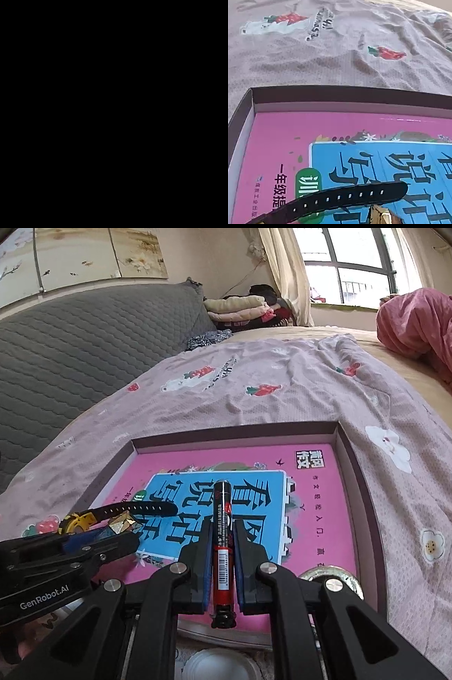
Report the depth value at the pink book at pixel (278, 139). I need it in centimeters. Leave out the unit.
20.6

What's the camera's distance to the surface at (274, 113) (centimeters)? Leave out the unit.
23.7

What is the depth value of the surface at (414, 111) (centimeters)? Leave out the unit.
25.6

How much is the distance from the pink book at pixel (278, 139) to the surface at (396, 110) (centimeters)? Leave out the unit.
12.9

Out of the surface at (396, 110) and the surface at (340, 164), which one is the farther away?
surface at (396, 110)

